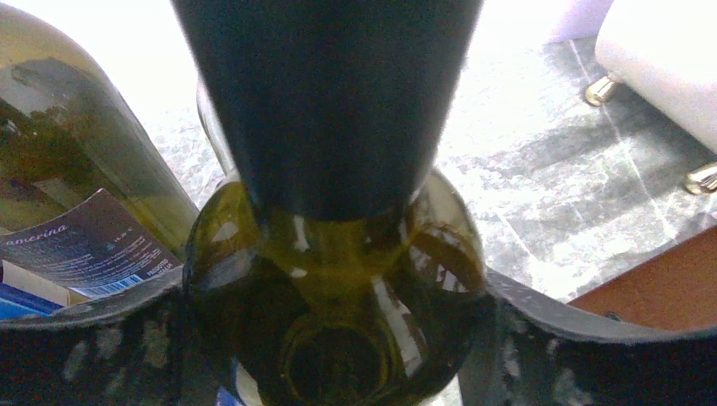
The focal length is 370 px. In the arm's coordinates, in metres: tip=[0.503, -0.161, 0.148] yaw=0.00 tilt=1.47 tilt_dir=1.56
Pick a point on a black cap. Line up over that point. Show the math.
Black cap: at (330, 74)
Spot straight below the gripper: (342, 333)
Gap right in the picture ~ -0.001 m
Gap up in the picture ~ -0.027 m (as if seen from straight overhead; perspective puts the point's pixel above the landing spot)
Picture right, in the arm's axes = (cos(yaw), sin(yaw)) = (cos(0.00), sin(0.00)) = (1.000, 0.000)
Picture up, in the arm's axes = (-sin(yaw), cos(yaw)) = (0.000, 1.000)
Move = gap right * picture right + gap up * picture up = -0.001 * (1.000, 0.000) + (-0.027) * (0.000, 1.000) = (-0.001, -0.027) m
New position = tip + move = (0.503, -0.161) + (-0.001, -0.027) = (0.502, -0.188) m
Distance to move = sqrt((-0.001)**2 + (-0.027)**2) = 0.027 m
Lined up before the move (within 0.02 m)? 0.027 >= 0.02, so no
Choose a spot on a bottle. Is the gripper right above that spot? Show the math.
Bottle: at (98, 209)
Spot straight below the gripper: (342, 333)
Gap right in the picture ~ -0.090 m
Gap up in the picture ~ 0.004 m
Picture right, in the arm's axes = (cos(yaw), sin(yaw)) = (cos(0.00), sin(0.00)) = (1.000, 0.000)
Picture up, in the arm's axes = (-sin(yaw), cos(yaw)) = (0.000, 1.000)
Move = gap right * picture right + gap up * picture up = -0.090 * (1.000, 0.000) + 0.004 * (0.000, 1.000) = (-0.090, 0.004) m
New position = tip + move = (0.503, -0.161) + (-0.090, 0.004) = (0.413, -0.157) m
Distance to move = sqrt((-0.090)**2 + 0.004**2) = 0.090 m
Lined up (within 0.02 m)? 0.090 >= 0.02, so no
